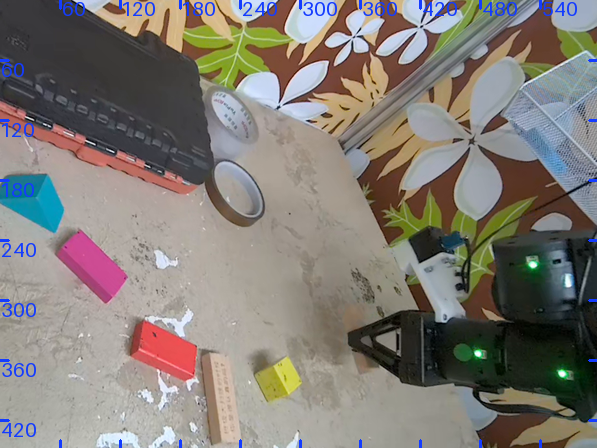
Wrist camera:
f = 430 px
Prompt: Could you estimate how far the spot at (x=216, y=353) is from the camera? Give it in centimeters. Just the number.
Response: 40.7

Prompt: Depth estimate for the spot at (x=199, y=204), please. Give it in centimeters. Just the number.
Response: 52.5

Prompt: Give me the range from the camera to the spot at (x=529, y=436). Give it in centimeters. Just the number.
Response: 80.4

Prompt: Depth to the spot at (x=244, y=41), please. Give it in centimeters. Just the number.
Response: 72.3

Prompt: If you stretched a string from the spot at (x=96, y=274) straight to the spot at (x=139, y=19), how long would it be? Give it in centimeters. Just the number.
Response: 41.4

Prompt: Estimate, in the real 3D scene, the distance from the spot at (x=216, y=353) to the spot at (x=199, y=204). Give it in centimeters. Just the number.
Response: 18.7

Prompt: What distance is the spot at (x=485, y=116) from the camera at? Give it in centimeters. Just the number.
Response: 91.6

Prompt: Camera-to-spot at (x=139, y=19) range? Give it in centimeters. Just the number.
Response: 60.6

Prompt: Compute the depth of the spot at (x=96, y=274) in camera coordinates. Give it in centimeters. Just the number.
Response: 34.3

